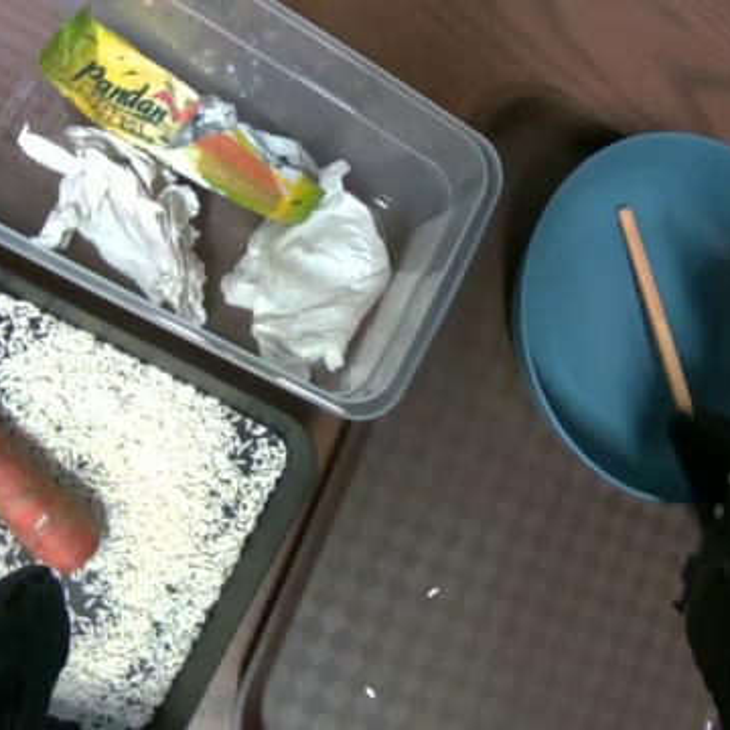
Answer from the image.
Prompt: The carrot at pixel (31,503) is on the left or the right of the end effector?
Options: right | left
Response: left

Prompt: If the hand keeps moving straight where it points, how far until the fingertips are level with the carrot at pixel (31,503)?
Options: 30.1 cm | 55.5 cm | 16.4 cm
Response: 16.4 cm

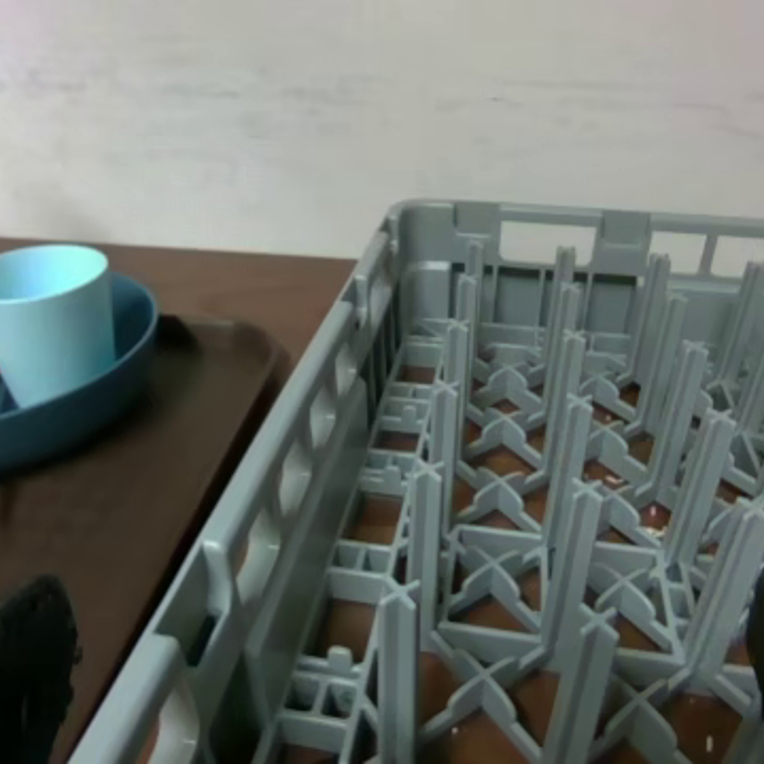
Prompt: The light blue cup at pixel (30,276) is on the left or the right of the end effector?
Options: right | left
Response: left

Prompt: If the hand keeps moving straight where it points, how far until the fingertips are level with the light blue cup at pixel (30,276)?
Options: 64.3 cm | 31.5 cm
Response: 31.5 cm

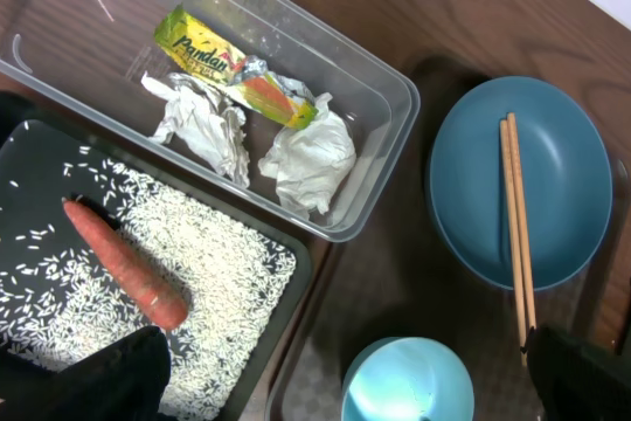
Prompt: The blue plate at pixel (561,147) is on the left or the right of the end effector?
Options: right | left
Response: right

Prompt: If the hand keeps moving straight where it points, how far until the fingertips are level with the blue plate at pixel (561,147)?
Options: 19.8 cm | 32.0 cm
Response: 32.0 cm

